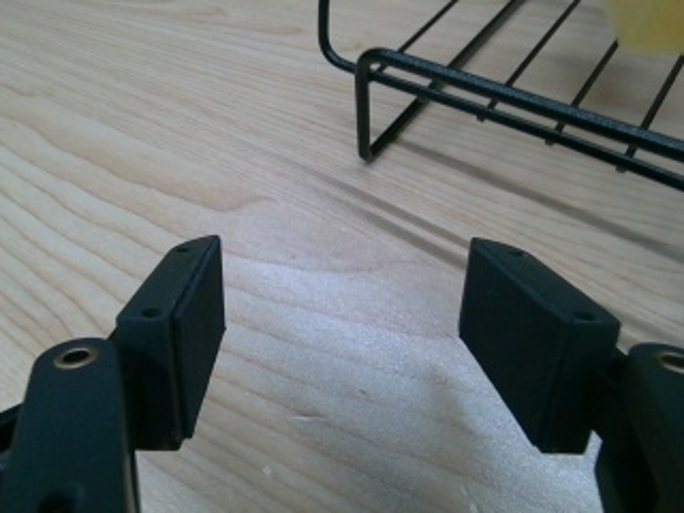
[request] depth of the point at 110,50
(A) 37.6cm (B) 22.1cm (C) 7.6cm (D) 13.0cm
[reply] B
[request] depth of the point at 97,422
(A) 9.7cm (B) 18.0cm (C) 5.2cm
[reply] C
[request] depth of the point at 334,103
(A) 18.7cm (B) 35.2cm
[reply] A
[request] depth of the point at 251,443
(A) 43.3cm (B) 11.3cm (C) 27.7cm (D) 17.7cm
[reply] B
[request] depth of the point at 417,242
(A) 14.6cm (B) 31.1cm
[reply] A
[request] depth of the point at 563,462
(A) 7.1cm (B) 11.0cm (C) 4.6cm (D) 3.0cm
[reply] B
